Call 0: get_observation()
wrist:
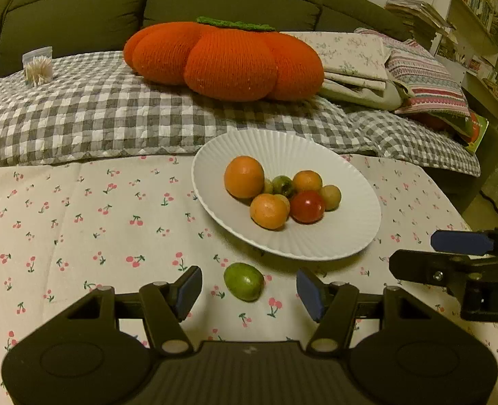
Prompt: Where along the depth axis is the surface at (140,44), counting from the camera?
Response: The surface at (140,44) lies at roughly 11.6 inches from the camera.

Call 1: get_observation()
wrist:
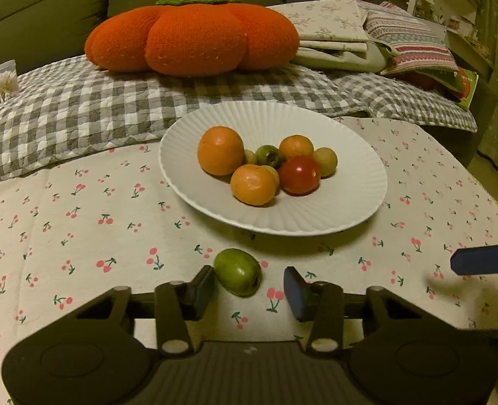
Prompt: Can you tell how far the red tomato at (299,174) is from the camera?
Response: By my estimate, the red tomato at (299,174) is 8.4 inches from the camera.

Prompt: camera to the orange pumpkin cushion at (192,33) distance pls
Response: From the lens, the orange pumpkin cushion at (192,33) is about 9.6 inches away.

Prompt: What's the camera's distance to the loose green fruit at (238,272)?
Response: From where the picture was taken, the loose green fruit at (238,272) is about 5.8 inches away.

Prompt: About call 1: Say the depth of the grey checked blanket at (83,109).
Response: The grey checked blanket at (83,109) lies at roughly 9.7 inches from the camera.

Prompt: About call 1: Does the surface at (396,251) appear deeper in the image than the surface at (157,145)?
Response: No

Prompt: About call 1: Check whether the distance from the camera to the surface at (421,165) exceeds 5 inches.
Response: Yes

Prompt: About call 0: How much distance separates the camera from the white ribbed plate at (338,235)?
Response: Along the camera's viewing axis, the white ribbed plate at (338,235) is 9.3 inches out.

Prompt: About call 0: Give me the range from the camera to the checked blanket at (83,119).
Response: Looking through the camera, the checked blanket at (83,119) is about 10.8 inches away.

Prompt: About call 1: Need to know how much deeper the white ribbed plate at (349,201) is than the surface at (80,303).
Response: The depth of the white ribbed plate at (349,201) exceeds that of the surface at (80,303) by 2.4 inches.

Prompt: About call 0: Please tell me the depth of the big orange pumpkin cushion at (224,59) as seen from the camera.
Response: The big orange pumpkin cushion at (224,59) sits 11.3 inches from the camera.

